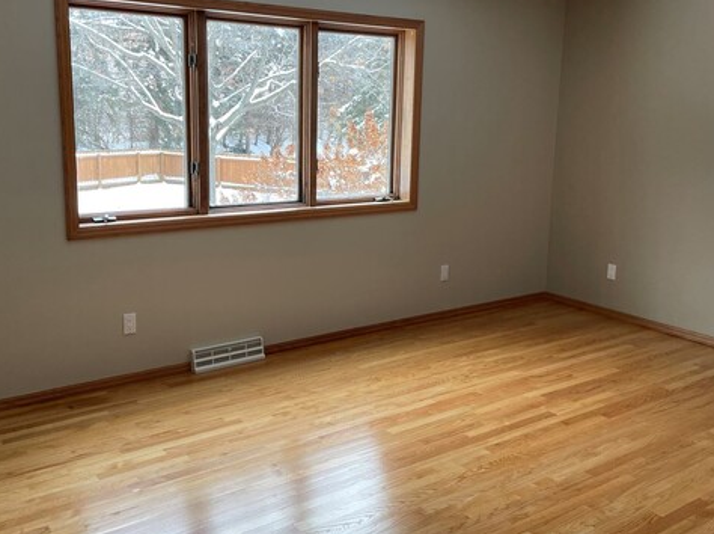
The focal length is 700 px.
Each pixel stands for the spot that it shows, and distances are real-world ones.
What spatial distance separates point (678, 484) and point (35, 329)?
10.1 ft

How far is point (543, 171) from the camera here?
18.1 feet

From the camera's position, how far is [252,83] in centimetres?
412

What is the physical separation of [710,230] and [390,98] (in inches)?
90.4

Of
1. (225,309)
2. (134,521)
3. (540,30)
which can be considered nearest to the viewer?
(134,521)

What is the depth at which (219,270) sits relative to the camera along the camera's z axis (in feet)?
13.4

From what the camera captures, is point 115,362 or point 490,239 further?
point 490,239

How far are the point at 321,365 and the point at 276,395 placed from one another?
1.66 feet

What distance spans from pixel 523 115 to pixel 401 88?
111 cm

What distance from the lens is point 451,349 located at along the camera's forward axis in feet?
14.8

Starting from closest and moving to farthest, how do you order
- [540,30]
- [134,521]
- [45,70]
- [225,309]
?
[134,521]
[45,70]
[225,309]
[540,30]

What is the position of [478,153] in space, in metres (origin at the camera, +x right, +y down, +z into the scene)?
(0.90, -0.84, 5.11)

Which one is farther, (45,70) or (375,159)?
(375,159)

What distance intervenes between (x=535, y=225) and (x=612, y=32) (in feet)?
5.08

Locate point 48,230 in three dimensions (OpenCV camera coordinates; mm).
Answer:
(-1543, -186, 3490)

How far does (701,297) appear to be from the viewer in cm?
468

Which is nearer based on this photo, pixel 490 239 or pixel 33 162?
pixel 33 162

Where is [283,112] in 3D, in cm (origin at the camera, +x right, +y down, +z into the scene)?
(-45, -96, 430)

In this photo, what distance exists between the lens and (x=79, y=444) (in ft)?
10.3

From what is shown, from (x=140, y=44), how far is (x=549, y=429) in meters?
2.89

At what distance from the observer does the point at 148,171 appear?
386cm

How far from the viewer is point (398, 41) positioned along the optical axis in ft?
15.4

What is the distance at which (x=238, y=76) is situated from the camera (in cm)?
405
